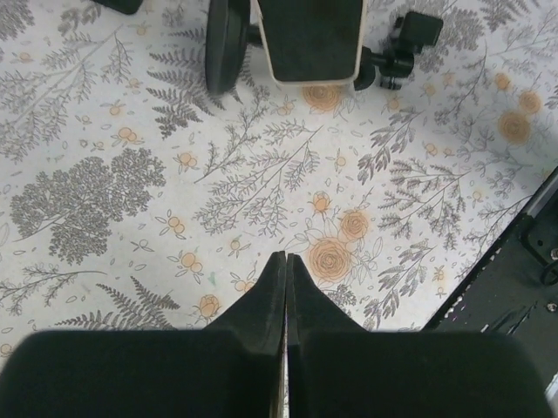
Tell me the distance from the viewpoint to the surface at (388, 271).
The surface at (388, 271) sits about 13.9 inches away.

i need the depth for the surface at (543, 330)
I'd estimate 14.0 inches.

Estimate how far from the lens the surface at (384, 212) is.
Close to 14.4 inches.

